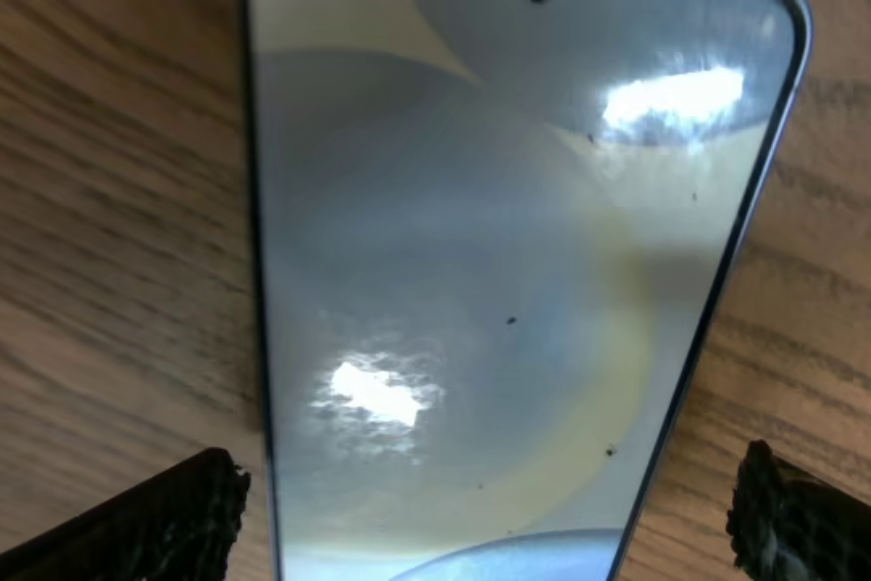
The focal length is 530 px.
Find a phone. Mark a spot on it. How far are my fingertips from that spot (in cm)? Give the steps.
Where the fingertips would meet: pixel (488, 477), depth ≈ 9.5 cm
Phone: pixel (512, 147), depth ≈ 8.5 cm
Ahead = object depth - fingertip depth = 8.5 - 9.5 = -1.0 cm
Right of the fingertips ≈ 0.4 cm
Down from the fingertips ≈ -5.7 cm
Total distance = sqrt(ahead^2 + right^2 + down^2) = sqrt((-1.0)^2 + 0.4^2 + (-5.7)^2) = 5.8 cm
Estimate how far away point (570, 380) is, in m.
0.104
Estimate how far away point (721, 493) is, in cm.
12.3
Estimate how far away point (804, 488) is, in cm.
7.7
